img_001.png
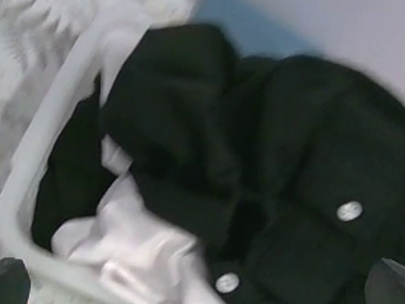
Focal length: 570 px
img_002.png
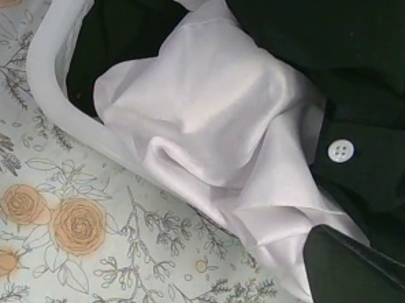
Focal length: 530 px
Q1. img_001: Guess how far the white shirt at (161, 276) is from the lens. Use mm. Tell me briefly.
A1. About 344 mm from the camera.

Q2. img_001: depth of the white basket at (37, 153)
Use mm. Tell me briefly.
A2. Close to 391 mm.

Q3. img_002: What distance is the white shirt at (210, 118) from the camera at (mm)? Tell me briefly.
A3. Around 252 mm.

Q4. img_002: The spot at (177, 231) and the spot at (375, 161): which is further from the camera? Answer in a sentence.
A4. I'd go with the spot at (177, 231).

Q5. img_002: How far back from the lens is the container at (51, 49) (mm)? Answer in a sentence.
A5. I'd say 259 mm.

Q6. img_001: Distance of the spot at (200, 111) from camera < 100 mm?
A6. No

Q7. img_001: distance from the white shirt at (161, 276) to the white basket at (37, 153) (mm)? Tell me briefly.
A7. Just about 125 mm.

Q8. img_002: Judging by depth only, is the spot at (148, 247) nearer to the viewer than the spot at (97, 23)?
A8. No

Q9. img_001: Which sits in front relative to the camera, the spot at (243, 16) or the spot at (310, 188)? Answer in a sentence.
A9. The nearer one is the spot at (310, 188).

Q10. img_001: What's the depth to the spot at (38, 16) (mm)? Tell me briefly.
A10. About 591 mm from the camera.

